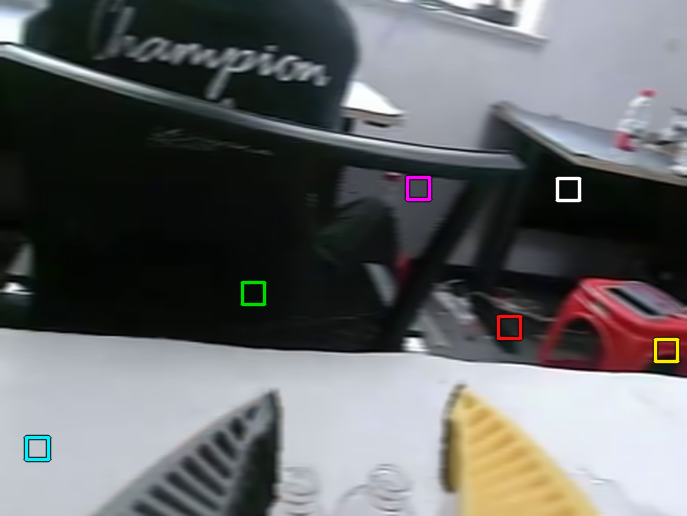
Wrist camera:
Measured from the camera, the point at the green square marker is 71.7 centimeters away.
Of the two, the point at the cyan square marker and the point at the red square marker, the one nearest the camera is the point at the cyan square marker.
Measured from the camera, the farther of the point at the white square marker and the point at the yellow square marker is the point at the white square marker.
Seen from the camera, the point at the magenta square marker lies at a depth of 64.5 centimeters.
